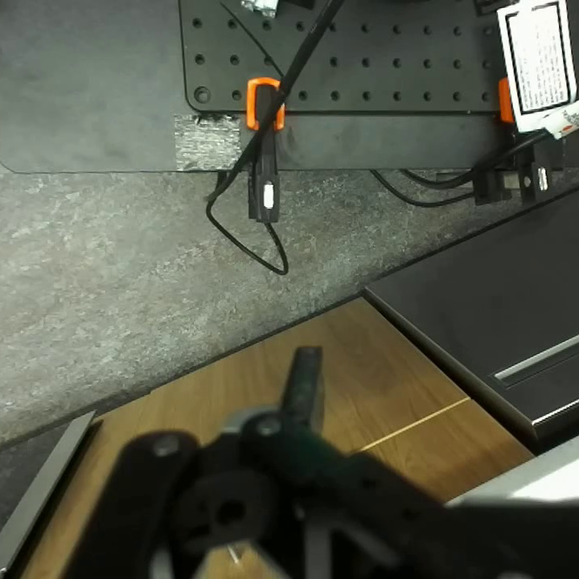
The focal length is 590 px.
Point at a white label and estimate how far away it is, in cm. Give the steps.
Location: (546, 77)
Edge pixels: (506, 68), (572, 59)
Apparent span = √((572 − 506)² + (68 − 59)²) = 67 px
Real span ≈ 5.3 cm
Depth = focal length × real span / apparent span = 590 × 5.3 / 67 = 46.7 cm
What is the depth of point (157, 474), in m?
0.100
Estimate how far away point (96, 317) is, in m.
1.213
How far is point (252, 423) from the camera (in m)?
0.116
